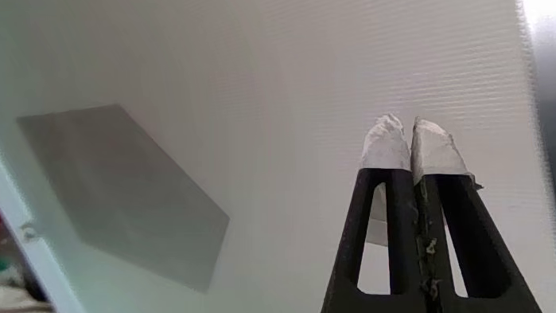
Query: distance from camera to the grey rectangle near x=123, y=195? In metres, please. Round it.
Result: 0.47 m
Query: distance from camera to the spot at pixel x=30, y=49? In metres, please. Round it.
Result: 0.45 m
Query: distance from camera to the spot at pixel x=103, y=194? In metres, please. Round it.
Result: 0.48 m
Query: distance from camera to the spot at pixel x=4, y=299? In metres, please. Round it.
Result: 0.60 m
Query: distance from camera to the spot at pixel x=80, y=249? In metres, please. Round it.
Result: 0.54 m
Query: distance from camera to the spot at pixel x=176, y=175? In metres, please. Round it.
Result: 0.43 m
